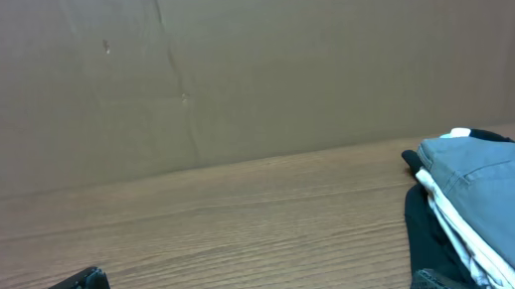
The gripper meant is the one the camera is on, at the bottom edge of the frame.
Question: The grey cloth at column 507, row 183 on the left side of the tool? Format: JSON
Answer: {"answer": false}

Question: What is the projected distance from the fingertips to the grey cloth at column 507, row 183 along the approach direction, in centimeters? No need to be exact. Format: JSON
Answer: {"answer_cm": 21}

